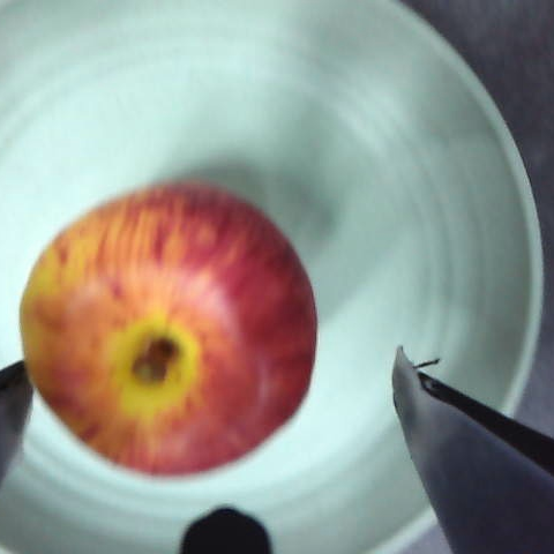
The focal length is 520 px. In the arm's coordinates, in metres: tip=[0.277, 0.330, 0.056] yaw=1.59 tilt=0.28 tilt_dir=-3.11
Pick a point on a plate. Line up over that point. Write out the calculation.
Plate: pixel (332, 110)
Going straight down, the gripper lands at: (217, 375)
Error right in the picture ≈ 0.034 m
Error up in the picture ≈ 0.074 m
Picture right, in the arm's axes = (cos(yaw), sin(yaw)) = (cos(1.59), sin(1.59)) = (-0.019, 1.000)
Picture up, in the arm's axes = (-sin(yaw), cos(yaw)) = (-1.000, -0.019)
Move = error right * picture right + error up * picture up = 0.034 * (-0.019, 1.000) + 0.074 * (-1.000, -0.019) = (-0.075, 0.033) m
New position = tip + move = (0.277, 0.330) + (-0.075, 0.033) = (0.202, 0.363) m
Distance to move = sqrt((-0.075)^2 + 0.033^2) = 0.082 m
Lined up already (within 0.02 m)? 0.082 >= 0.02, so no
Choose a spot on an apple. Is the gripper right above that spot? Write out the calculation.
Apple: pixel (169, 314)
Going straight down, the gripper lands at: (217, 375)
Error right in the picture ≈ -0.010 m
Error up in the picture ≈ 0.021 m
Picture right, in the arm's axes = (cos(yaw), sin(yaw)) = (cos(1.59), sin(1.59)) = (-0.019, 1.000)
Picture up, in the arm's axes = (-sin(yaw), cos(yaw)) = (-1.000, -0.019)
Move = error right * picture right + error up * picture up = -0.010 * (-0.019, 1.000) + 0.021 * (-1.000, -0.019) = (-0.021, -0.010) m
New position = tip + move = (0.277, 0.330) + (-0.021, -0.010) = (0.256, 0.320) m
Distance to move = sqrt((-0.021)^2 + (-0.010)^2) = 0.023 m
Lined up (within 0.02 m)? 0.023 >= 0.02, so no
